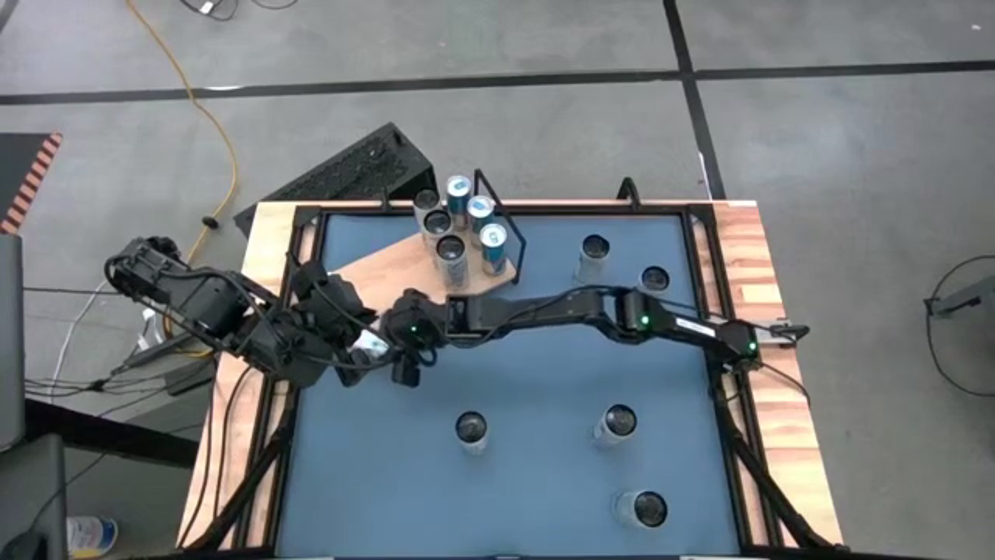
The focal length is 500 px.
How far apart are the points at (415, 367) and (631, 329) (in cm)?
39.0
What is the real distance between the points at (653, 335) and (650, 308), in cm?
4.4
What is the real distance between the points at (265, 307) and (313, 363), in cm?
8.8
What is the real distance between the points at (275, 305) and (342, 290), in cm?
8.3
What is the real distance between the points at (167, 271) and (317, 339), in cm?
21.4
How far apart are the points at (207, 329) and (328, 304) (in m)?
0.138
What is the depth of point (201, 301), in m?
0.541
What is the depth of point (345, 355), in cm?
65.2
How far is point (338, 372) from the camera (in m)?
0.667
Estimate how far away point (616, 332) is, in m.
0.779
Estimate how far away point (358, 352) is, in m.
0.657
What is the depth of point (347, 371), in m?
0.653
